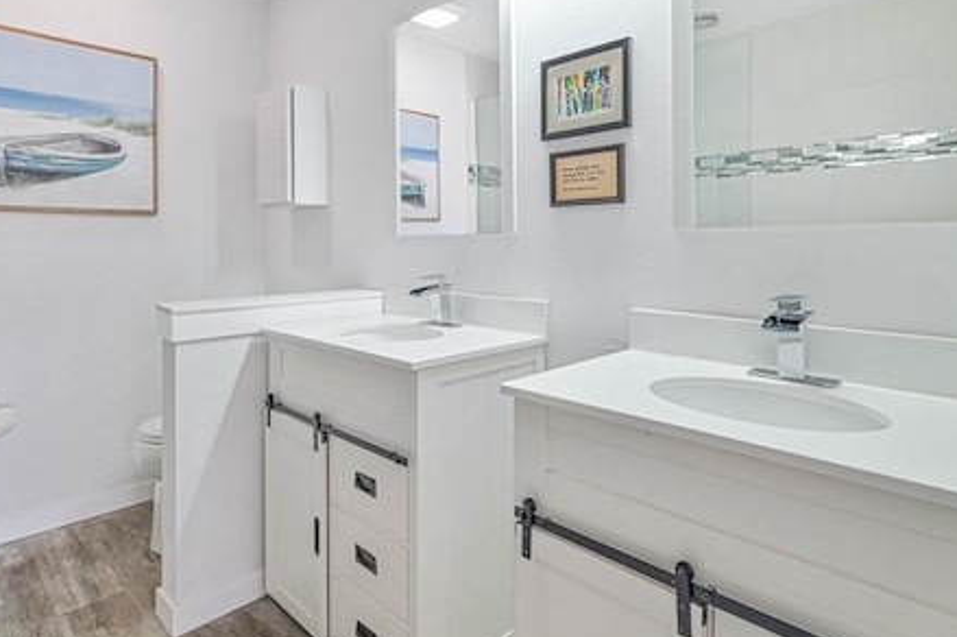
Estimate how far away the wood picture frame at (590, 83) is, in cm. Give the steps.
Edges: (629, 38), (542, 139)
True span: about 37.0 cm
Apparent span = sqrt((629 - 542)^2 + (139 - 38)^2) = 133 px
Focal length: about 560 px
Depth = focal length * true span / apparent span = 560 * 37.0 / 133 = 155.8 cm
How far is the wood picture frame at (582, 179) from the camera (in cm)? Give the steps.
Edges: (549, 176), (625, 176)
True span: about 21.0 cm
Apparent span = 625 - 549 = 76 px
Depth = focal length * true span / apparent span = 560 * 21.0 / 76 = 154.7 cm
